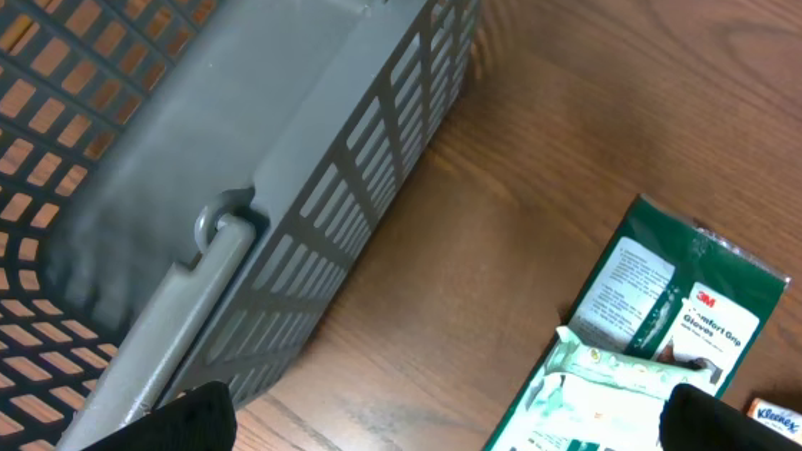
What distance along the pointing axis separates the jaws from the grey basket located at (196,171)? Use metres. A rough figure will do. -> 0.32 metres
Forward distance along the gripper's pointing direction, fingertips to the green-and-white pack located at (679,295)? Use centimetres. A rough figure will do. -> 25 centimetres
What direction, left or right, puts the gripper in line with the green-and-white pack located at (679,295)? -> Right
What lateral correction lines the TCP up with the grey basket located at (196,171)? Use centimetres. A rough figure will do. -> 21 centimetres to the left
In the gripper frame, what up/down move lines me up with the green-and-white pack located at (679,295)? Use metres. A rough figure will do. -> 0.13 metres down
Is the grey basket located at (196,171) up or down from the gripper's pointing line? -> Down
